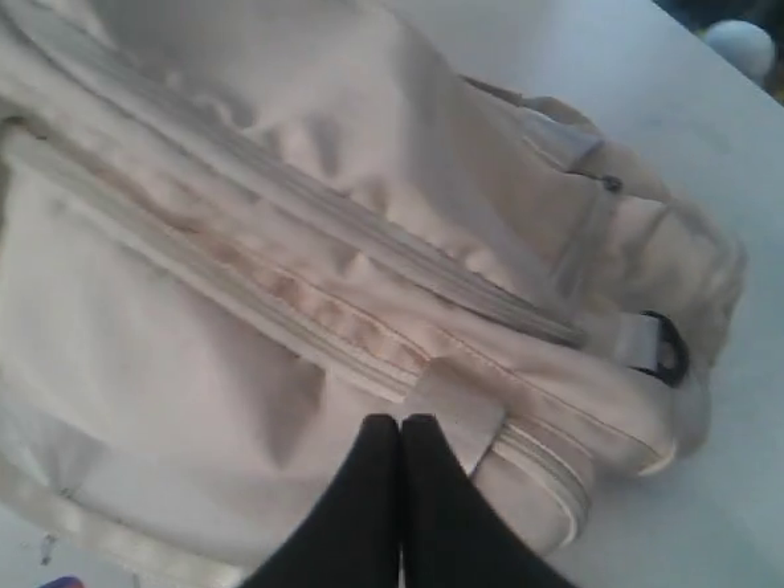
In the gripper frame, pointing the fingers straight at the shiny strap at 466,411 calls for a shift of 28 mm to the right and 60 mm down.
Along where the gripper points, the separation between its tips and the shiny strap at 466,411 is 118 mm.
